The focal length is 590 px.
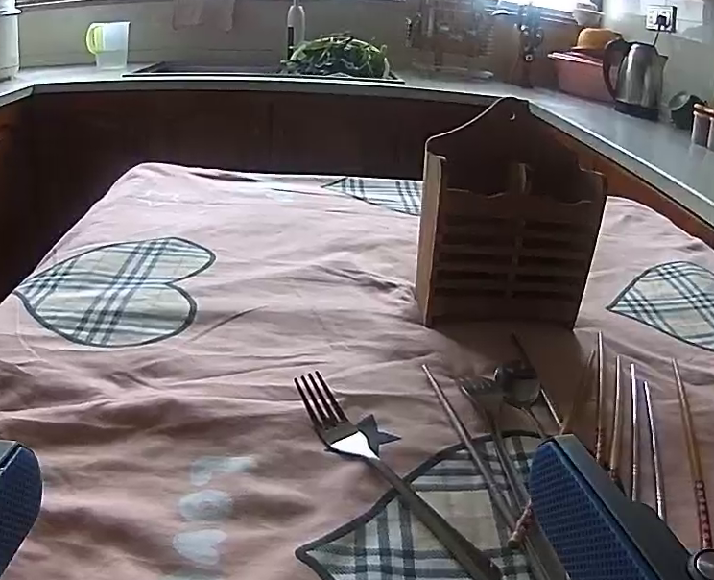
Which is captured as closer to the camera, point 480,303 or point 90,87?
point 480,303

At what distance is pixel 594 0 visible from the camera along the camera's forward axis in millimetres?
2067

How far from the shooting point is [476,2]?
5.827ft

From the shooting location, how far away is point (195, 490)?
0.299 metres

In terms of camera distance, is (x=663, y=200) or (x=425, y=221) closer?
(x=425, y=221)

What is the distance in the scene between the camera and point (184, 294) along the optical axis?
0.489 meters

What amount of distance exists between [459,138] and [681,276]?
33.6cm

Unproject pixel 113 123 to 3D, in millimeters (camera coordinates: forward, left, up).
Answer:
(1502, 668, 464)

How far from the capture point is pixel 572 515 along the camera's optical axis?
9.6 cm

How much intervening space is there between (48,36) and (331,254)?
76.18 inches

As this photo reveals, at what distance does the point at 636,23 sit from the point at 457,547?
2.136 metres

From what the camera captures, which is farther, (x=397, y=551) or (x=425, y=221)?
(x=425, y=221)

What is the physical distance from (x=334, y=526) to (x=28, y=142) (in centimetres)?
159.7

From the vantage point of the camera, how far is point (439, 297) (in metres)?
0.482

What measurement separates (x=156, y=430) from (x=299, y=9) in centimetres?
176.9

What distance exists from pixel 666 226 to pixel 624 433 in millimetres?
515

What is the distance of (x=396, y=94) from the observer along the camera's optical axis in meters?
1.521

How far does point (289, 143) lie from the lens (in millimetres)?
1566

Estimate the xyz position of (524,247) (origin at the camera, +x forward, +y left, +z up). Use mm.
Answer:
(468, -136, 34)

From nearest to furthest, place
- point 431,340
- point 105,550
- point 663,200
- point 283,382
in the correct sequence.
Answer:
point 105,550 → point 283,382 → point 431,340 → point 663,200

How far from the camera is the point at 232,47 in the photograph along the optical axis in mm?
1915

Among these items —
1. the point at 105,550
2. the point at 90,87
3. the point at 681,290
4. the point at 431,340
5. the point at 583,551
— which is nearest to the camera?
the point at 583,551

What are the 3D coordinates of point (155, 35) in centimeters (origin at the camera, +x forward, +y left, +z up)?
(189.1, 70.0, 91.4)
